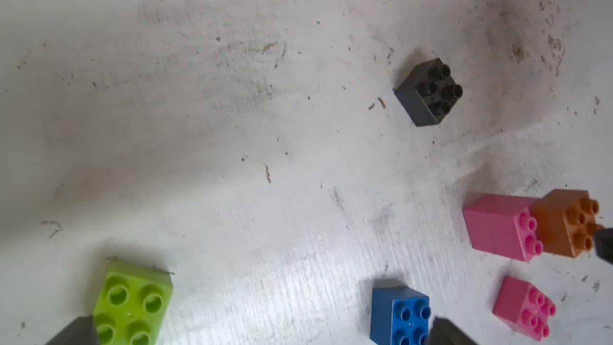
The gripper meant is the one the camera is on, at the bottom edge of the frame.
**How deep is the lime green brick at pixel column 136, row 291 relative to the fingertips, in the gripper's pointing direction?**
Around 4.8 centimeters.

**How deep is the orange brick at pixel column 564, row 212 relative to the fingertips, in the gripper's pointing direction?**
Around 10.7 centimeters.

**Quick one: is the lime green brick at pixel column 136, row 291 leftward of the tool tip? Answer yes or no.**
Yes.

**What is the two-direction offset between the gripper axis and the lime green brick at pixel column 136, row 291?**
Left: 5.9 centimeters, down: 3.9 centimeters.

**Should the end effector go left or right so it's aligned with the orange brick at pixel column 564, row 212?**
Right.

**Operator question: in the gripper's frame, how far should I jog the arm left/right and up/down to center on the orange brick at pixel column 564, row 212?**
Right: 19.2 centimeters, down: 4.1 centimeters.

